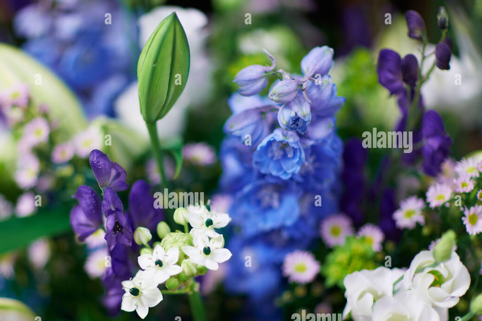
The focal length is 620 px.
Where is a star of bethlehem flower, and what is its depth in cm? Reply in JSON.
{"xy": [208, 252], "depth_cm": 35.1}
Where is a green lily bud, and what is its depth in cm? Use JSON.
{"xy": [162, 69], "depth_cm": 37.3}
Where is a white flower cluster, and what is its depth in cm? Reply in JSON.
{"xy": [170, 259], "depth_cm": 35.1}
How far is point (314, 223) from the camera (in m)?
0.455
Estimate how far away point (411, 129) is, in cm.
44.6
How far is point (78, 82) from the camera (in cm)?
63.0
